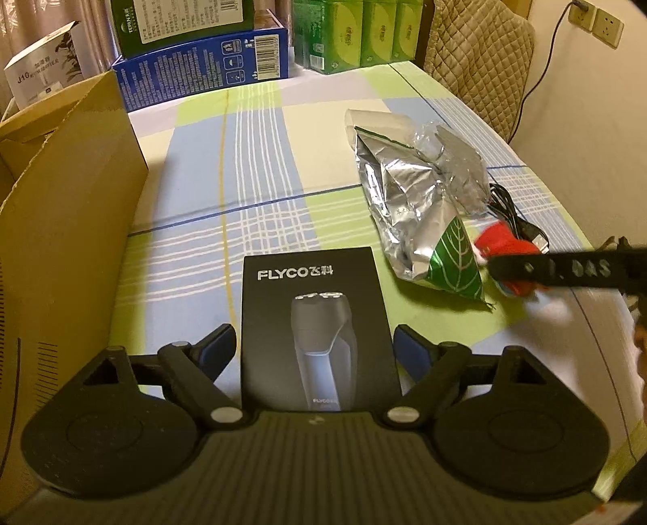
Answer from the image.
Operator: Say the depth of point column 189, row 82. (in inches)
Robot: 14.7 in
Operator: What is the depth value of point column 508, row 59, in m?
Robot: 0.560 m
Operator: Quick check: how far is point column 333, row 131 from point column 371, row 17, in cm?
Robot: 26.9 cm
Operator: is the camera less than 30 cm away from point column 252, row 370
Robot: Yep
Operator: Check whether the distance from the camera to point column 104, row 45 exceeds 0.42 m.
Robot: Yep
